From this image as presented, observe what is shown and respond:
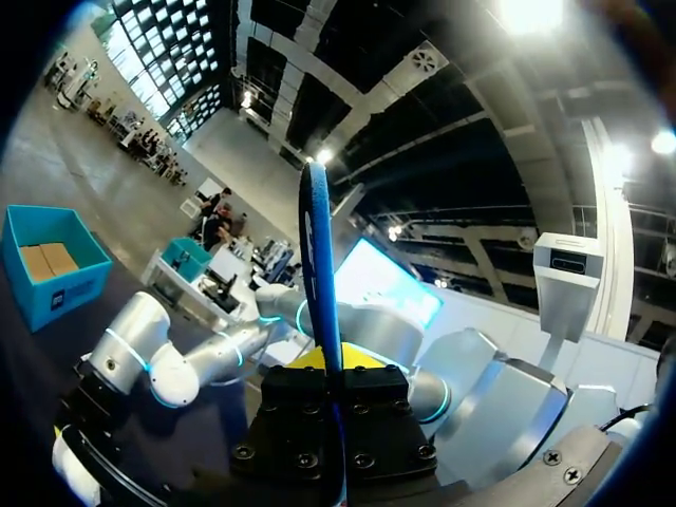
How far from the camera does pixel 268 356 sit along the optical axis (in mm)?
2532

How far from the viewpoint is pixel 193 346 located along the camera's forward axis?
0.687 metres

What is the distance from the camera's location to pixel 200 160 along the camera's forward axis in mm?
6599

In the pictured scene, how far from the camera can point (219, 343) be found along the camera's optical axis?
451mm

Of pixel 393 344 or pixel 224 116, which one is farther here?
pixel 224 116

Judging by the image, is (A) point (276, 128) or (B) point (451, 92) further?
(A) point (276, 128)

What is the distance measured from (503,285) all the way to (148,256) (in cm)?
901.3

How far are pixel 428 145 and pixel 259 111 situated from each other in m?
6.410

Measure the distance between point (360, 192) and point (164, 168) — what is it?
7.363 meters

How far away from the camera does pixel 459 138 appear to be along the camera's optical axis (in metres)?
3.814

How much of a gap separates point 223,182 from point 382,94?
19.669 feet

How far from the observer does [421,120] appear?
4.106 m

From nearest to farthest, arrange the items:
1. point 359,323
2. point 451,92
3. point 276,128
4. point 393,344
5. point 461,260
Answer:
point 393,344, point 359,323, point 451,92, point 461,260, point 276,128

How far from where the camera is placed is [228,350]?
455 millimetres

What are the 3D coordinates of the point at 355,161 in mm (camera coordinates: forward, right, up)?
(6560, 610, 3089)

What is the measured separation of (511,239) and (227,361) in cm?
645.7

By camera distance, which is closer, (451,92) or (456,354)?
(456,354)

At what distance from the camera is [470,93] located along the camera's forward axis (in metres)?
2.803

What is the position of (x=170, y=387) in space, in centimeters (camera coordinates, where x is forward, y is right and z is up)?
(25.5, -28.3, -21.9)

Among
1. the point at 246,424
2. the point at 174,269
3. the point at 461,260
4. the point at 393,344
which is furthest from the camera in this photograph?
the point at 461,260

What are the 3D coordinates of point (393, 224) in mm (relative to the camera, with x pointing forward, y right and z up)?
(7779, 2058, 1241)

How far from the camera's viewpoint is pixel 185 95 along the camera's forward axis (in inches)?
192.17

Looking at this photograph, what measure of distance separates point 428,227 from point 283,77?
259.25 inches
